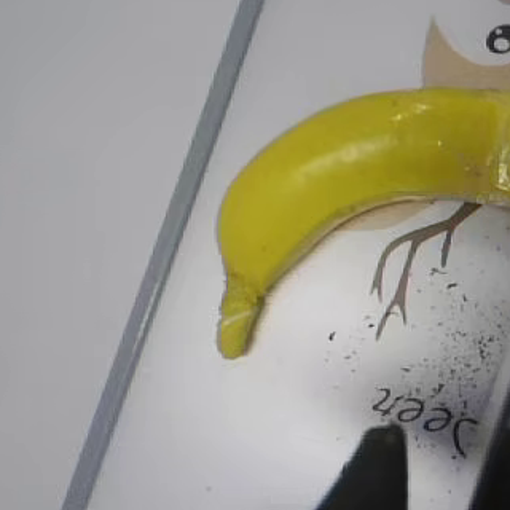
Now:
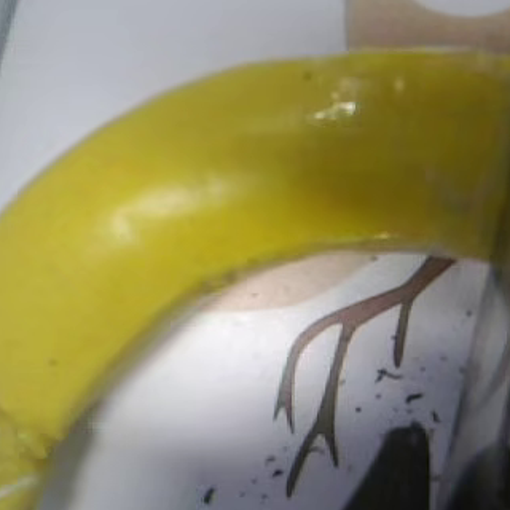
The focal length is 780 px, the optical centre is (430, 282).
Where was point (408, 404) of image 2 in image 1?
[448, 289]
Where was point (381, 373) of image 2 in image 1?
[433, 270]
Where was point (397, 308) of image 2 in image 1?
[444, 232]
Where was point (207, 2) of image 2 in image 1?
[345, 59]
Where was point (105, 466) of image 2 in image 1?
[280, 316]
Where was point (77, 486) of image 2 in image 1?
[265, 326]
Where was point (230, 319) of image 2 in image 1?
[350, 236]
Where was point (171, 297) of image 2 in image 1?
[322, 214]
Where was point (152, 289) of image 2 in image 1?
[313, 209]
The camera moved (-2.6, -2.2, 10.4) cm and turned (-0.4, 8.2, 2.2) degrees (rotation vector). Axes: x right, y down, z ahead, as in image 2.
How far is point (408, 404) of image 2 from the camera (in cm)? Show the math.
In image 1: (448, 289)
Lens distortion: small
Corrected for the turn = (448, 289) rotated by (0.4, -8.2, -2.2) degrees = (336, 285)
Shift in y = 285 − 404 = -119 px
Pixels from centre = 285 − 282 = 3 px
Depth = (focal length × move down − pixels from centre × move ahead) / shift = (780 × (-2.2) − 3 × 10.4) / (-119) = (-1716 − 31.2) / (-119) = -1747.2 / (-119) = 14.7 cm
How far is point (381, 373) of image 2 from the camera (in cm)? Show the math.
In image 1: (433, 270)
Lens distortion: small
Corrected for the turn = (433, 270) rotated by (0.4, -8.2, -2.2) degrees = (320, 266)
Shift in y = 266 − 373 = -107 px
Pixels from centre = 266 − 282 = -16 px
Depth = (focal length × move down − pixels from centre × move ahead) / shift = (780 × (-2.2) − (-16) × 10.4) / (-107) = (-1716 − (-166.4)) / (-107) = -1549.6 / (-107) = 14.5 cm
